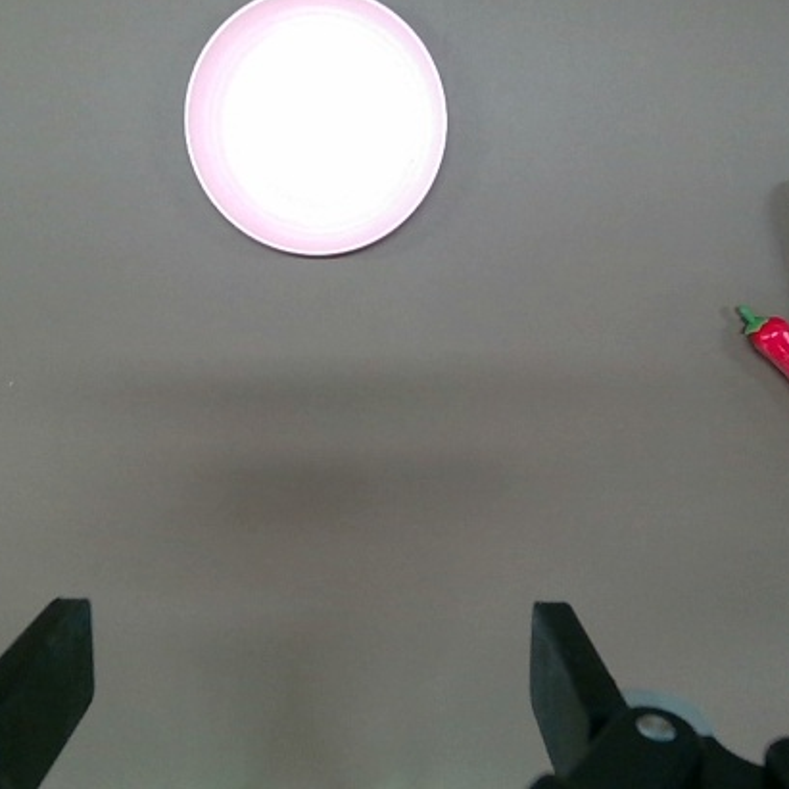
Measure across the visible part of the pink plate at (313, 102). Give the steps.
Actual span ≈ 19.7 cm
Edge pixels: (185, 120), (446, 120)
Span in pixels = 446 − 185 = 261 px
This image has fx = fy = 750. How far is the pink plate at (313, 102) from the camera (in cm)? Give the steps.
Depth = focal length × actual span ÷ span in pixels = 750 × 19.7 ÷ 261 = 56.6 cm
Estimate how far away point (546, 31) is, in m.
0.571
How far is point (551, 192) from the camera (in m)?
0.591
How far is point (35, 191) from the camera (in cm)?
58.9
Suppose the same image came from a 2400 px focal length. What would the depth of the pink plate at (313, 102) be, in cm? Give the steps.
Depth = focal length × actual span ÷ span in pixels = 2400 × 19.7 ÷ 261 = 181.1 cm
